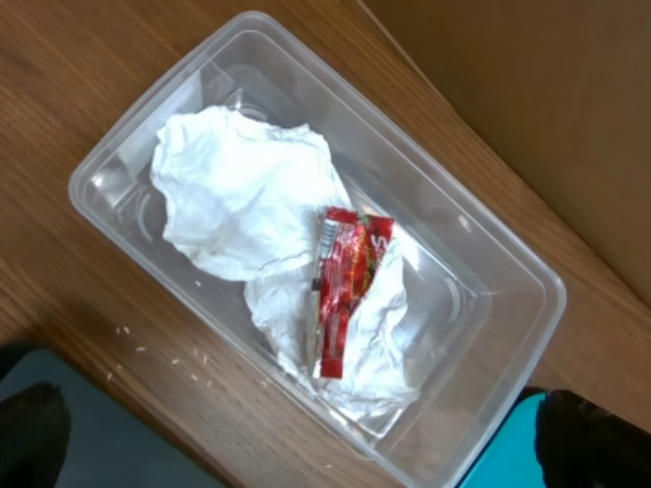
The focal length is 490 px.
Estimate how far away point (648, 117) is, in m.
0.351
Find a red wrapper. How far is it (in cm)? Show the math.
Position in the image: (355, 234)
Edge pixels: (328, 376), (359, 216)
Span in the image = sqrt((359 - 328)**2 + (376 - 216)**2) = 163 px
Physical span ~ 13.0 cm
Distance from the camera = focal length * physical span / span in the image = 490 * 13.0 / 163 = 39.1 cm
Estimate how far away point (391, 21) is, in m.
0.468
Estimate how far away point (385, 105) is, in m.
0.469
